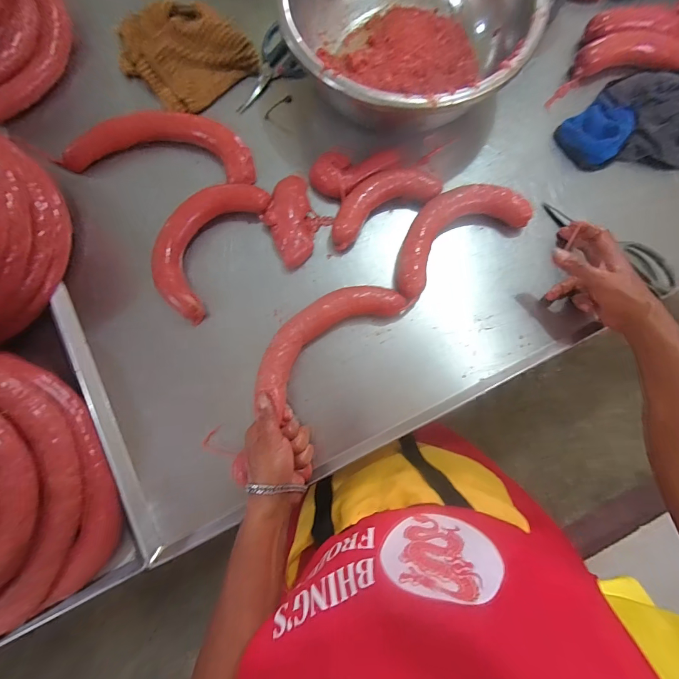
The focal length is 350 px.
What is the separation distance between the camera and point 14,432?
1.288 feet

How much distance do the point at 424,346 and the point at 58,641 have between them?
1712mm

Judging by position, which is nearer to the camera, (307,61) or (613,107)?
(307,61)

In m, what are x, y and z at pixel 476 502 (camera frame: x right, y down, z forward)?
(0.154, 0.184, 0.391)

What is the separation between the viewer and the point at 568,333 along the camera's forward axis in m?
0.49

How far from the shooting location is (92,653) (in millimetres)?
1257

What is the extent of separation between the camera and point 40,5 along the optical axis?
21.01 inches

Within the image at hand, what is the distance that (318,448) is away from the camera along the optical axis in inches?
18.72

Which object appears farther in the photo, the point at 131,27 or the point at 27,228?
the point at 131,27

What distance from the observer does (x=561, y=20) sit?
58.9 cm

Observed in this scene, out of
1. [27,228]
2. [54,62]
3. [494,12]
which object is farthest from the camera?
[54,62]

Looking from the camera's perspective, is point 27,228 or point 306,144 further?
point 306,144

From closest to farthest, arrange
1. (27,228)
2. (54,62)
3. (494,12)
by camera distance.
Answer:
(27,228), (494,12), (54,62)

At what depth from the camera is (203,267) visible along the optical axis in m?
0.50

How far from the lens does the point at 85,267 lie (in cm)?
50.4

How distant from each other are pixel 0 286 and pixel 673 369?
75.9 centimetres

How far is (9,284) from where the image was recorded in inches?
16.71

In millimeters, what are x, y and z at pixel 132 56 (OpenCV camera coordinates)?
(-317, -435, 535)

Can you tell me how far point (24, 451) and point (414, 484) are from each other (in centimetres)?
45.1

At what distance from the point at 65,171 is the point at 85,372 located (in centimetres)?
30.1

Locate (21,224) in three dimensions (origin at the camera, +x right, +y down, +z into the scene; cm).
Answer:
(-38.8, -14.1, 42.4)

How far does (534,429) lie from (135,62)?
1.45 metres

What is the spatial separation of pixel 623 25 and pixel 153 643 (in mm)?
2126
